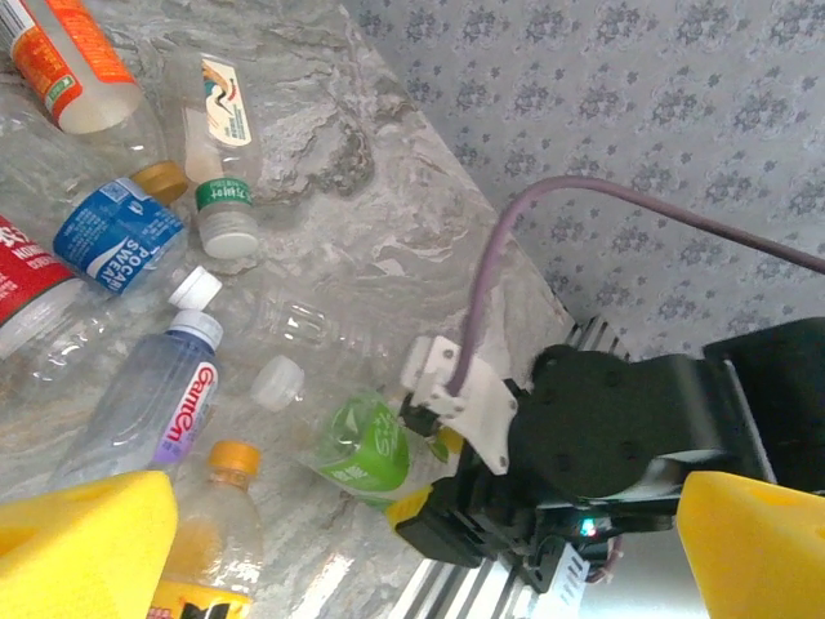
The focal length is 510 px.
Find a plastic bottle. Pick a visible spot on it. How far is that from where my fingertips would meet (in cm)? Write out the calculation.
Where the fingertips would meet: pixel (425, 500), depth ≈ 9.3 cm
Plastic bottle: pixel (150, 415), depth ≈ 27.5 cm
Ahead = object depth − fingertip depth = 27.5 − 9.3 = 18.2 cm
Right of the fingertips ≈ -14.9 cm
Down from the fingertips ≈ 2.3 cm
Total distance = √(ahead² + right² + down²) = √(18.2² + (-14.9)² + 2.3²) = 23.6 cm
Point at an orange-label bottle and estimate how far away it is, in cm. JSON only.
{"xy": [35, 54], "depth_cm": 31.6}
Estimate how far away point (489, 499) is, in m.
0.27
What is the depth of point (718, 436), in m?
0.17
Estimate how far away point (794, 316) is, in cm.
62.4
